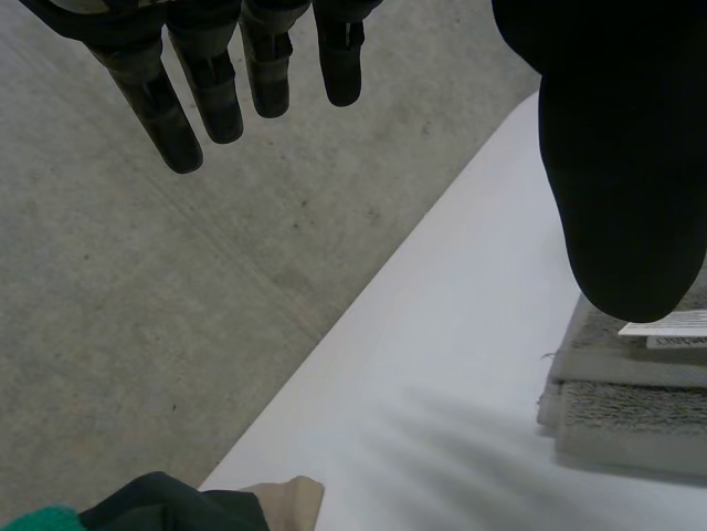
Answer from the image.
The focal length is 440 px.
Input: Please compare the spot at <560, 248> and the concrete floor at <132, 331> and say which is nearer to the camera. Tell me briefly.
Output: The spot at <560, 248> is in front.
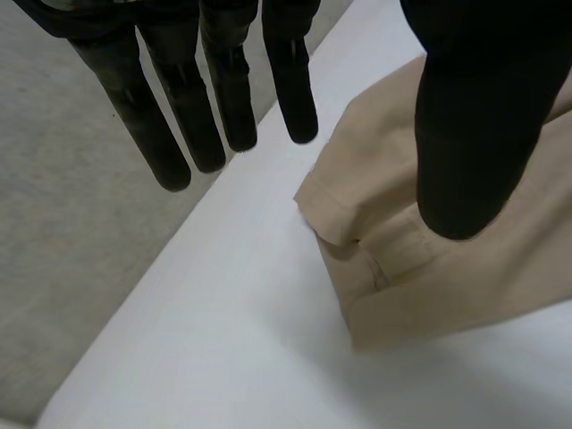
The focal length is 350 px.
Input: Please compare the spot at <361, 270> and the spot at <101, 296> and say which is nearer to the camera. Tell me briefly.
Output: The spot at <361, 270> is in front.
